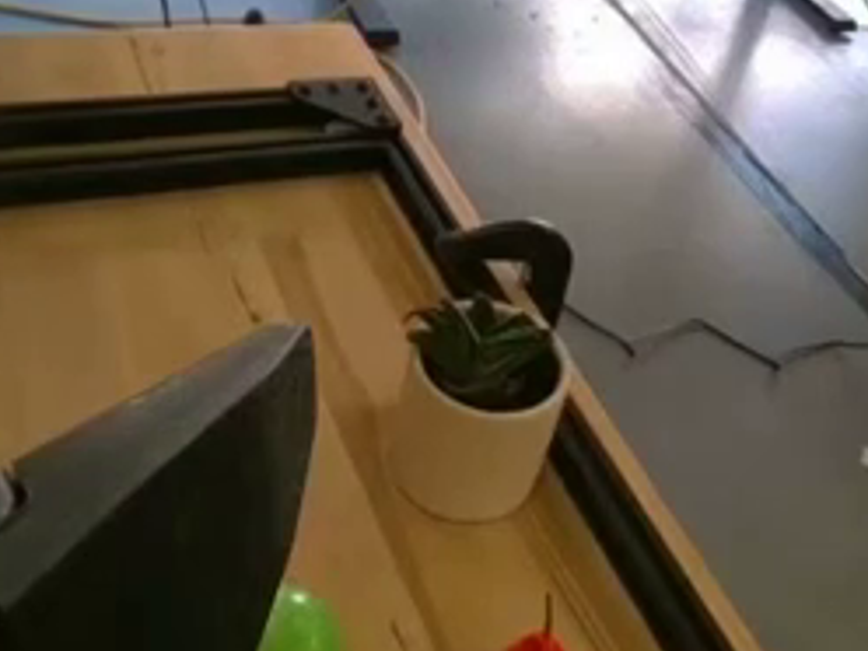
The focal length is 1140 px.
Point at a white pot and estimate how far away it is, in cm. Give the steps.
Position in the image: (467, 456)
Opposite edges: (391, 431), (543, 453)
Apparent span = sqrt((543 - 391)**2 + (453 - 431)**2) = 154 px
True span ~ 7.1 cm
Distance from the camera = focal length * true span / apparent span = 1140 * 7.1 / 154 = 52.6 cm
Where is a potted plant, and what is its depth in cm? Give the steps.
Position in the image: (481, 390)
Opposite edges: (457, 520), (497, 303)
Apparent span = sqrt((497 - 457)**2 + (520 - 303)**2) = 221 px
True span ~ 10.1 cm
Distance from the camera = focal length * true span / apparent span = 1140 * 10.1 / 221 = 52.1 cm
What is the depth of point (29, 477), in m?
0.07
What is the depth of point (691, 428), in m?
1.84
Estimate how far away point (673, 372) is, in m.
1.94
